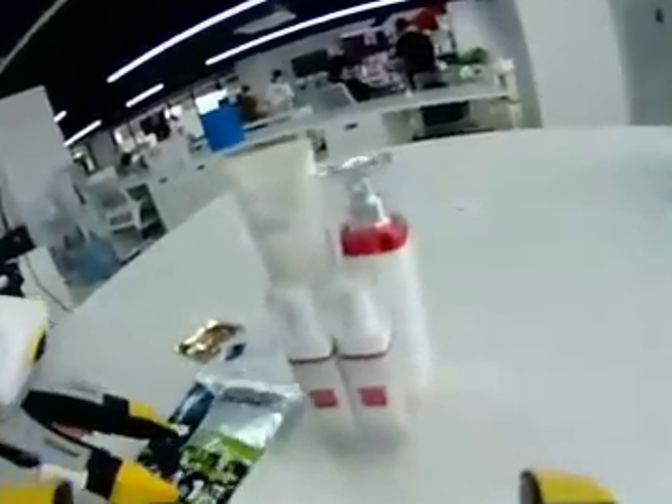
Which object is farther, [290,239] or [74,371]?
[74,371]

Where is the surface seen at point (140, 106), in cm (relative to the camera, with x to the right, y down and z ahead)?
(-278.1, -224.8, 501.0)

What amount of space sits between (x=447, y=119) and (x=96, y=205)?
3326 millimetres

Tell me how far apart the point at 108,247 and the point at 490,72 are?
15.232 ft

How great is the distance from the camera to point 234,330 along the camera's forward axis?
420 mm

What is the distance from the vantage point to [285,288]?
0.676 ft

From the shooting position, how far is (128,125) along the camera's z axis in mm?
5041

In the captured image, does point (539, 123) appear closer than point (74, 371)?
No

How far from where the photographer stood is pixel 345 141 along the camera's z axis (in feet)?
8.017

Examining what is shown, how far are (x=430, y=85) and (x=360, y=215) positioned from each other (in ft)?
12.213

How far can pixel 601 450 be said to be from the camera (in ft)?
0.576

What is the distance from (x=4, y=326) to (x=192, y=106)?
574.5 centimetres

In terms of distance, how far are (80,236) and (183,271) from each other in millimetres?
3746

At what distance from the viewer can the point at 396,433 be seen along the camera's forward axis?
0.221 metres

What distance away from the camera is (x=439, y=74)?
3405 mm

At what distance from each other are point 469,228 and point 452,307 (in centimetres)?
17.9

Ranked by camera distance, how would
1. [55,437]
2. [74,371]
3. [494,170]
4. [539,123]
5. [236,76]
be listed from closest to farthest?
[55,437] → [74,371] → [494,170] → [539,123] → [236,76]

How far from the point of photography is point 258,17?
4790 millimetres

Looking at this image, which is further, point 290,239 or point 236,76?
point 236,76

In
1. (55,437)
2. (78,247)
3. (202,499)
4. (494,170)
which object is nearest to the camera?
(55,437)

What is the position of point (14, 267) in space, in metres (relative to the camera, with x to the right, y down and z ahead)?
(-0.679, 0.008, 0.633)

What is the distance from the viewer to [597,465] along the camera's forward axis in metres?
0.168

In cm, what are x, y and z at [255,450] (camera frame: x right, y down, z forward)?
(-5.7, 14.3, 25.4)
